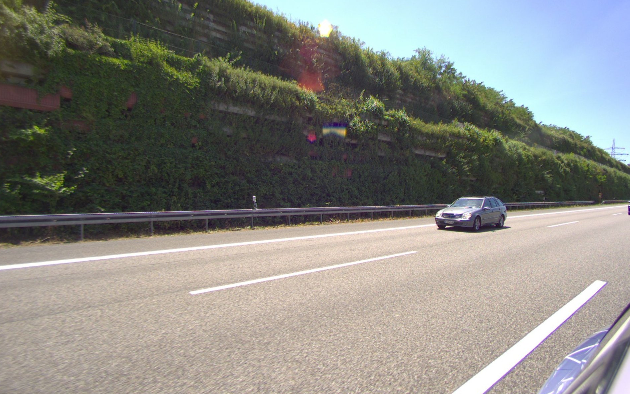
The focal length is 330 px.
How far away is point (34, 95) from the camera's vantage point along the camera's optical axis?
39.4 feet

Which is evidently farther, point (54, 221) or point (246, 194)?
point (246, 194)

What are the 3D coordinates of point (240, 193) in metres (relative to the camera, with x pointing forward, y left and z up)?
(16.35, 3.69, 0.18)

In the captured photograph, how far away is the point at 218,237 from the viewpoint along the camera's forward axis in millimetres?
10733

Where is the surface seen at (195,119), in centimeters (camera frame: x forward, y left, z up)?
(1590, 581, 361)

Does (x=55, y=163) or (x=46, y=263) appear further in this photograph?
(x=55, y=163)

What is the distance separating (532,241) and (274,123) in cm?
1340

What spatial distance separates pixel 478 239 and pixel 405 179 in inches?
612

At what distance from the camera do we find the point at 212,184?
15.6 m

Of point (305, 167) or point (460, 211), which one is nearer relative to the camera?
point (460, 211)

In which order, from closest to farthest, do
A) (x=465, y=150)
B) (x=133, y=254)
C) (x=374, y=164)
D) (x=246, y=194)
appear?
1. (x=133, y=254)
2. (x=246, y=194)
3. (x=374, y=164)
4. (x=465, y=150)

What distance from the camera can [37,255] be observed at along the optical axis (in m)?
7.34

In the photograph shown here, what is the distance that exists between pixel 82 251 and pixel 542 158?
58.4 meters

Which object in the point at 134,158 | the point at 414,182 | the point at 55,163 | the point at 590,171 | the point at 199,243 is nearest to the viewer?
the point at 199,243

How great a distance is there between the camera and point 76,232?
38.9ft

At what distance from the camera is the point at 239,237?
10.7 metres

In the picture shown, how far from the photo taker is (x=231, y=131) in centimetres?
1706

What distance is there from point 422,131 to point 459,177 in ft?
20.4

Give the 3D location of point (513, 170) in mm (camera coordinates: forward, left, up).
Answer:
(41392, -24808, 3156)

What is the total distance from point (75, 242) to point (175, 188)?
16.6ft

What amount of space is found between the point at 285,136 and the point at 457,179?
66.6 ft

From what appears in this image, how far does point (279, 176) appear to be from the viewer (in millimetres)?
18268

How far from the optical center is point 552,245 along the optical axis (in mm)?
9700
